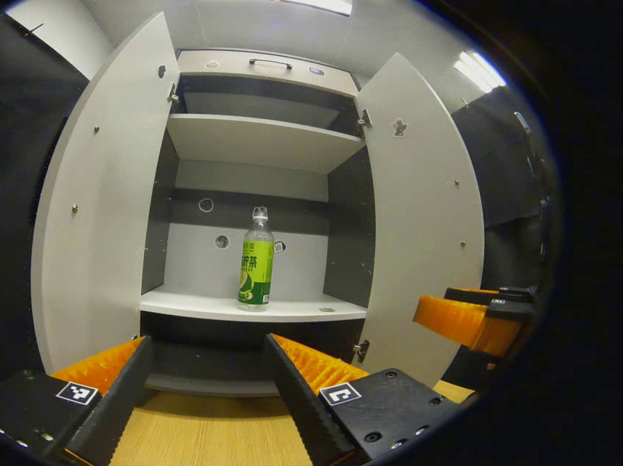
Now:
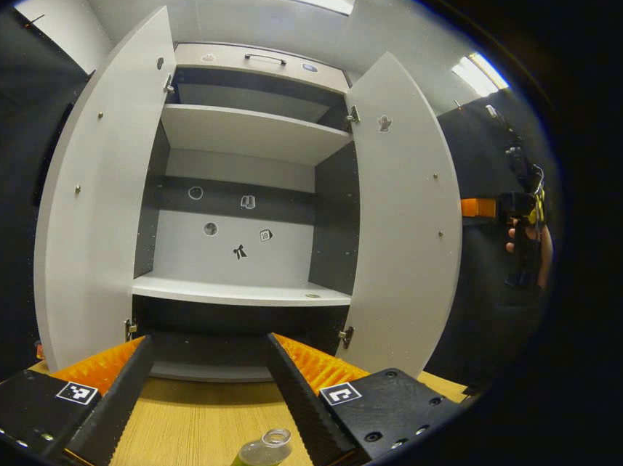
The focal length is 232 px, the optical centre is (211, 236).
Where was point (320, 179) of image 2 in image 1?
[333, 187]
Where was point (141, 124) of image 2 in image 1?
[145, 135]
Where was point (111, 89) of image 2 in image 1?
[109, 99]
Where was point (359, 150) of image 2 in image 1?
[372, 156]
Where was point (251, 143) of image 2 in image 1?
[261, 152]
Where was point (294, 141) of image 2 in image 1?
[304, 148]
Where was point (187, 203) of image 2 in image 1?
[198, 216]
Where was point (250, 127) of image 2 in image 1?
[259, 135]
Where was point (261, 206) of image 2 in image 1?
[273, 217]
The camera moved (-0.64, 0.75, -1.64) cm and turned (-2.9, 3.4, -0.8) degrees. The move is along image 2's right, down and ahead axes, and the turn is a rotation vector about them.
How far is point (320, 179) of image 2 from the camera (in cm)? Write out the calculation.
In image 1: (333, 187)
Lens distortion: too large to triangulate
Depth: about 63.6 cm
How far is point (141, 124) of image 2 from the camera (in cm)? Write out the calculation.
In image 1: (145, 135)
Lens distortion: too large to triangulate
Depth: about 32.1 cm
